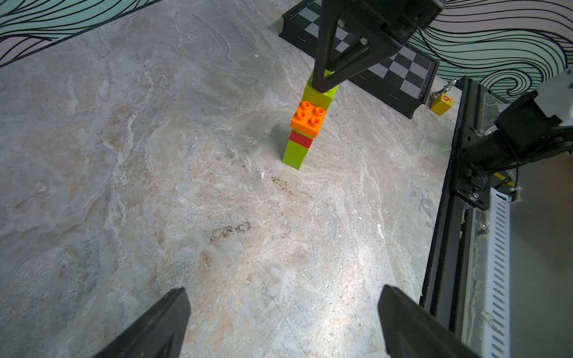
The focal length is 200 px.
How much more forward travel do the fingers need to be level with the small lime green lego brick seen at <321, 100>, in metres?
0.188 metres.

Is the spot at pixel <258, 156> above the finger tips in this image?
Yes.

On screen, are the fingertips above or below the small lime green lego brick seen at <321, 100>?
Below.

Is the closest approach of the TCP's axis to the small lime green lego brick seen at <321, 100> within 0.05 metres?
No.

